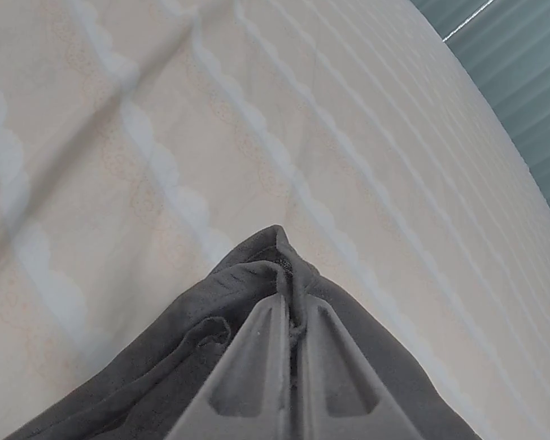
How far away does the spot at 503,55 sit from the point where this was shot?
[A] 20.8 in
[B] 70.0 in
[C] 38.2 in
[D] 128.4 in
C

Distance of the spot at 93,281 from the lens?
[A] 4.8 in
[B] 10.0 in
A

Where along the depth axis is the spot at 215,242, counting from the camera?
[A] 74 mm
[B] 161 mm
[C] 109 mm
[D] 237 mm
B

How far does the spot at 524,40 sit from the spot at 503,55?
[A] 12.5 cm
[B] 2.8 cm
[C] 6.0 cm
A

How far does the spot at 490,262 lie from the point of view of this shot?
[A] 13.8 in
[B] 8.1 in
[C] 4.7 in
A

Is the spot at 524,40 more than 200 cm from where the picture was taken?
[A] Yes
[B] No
B

